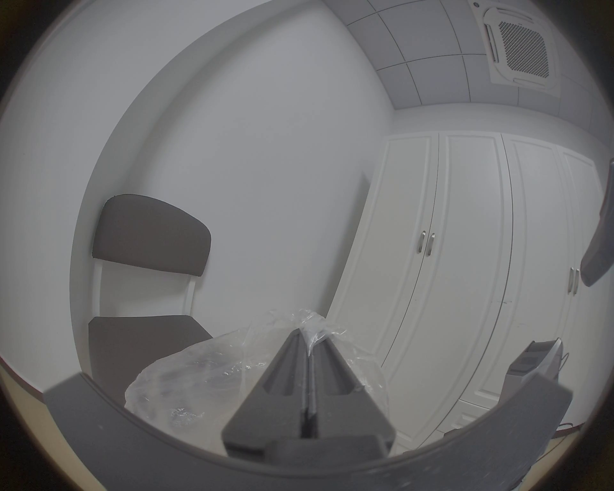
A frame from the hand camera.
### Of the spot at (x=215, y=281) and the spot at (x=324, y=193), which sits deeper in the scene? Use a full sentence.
Seen from the camera, of the spot at (x=215, y=281) and the spot at (x=324, y=193) the further one is the spot at (x=324, y=193).

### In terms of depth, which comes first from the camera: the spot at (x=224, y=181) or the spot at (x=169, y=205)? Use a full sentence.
Comparing the spot at (x=224, y=181) with the spot at (x=169, y=205), the nearer to the camera is the spot at (x=169, y=205).

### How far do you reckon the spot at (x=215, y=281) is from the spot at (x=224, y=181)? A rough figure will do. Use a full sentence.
Measured in 3D, the distance from the spot at (x=215, y=281) to the spot at (x=224, y=181) is 422 mm.

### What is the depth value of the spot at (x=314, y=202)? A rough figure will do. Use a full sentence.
The range from the camera to the spot at (x=314, y=202) is 964 mm.

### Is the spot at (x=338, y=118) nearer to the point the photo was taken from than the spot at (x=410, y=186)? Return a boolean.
False

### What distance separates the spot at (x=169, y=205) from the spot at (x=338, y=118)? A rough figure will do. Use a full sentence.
The real-world distance between the spot at (x=169, y=205) and the spot at (x=338, y=118) is approximately 1140 mm.

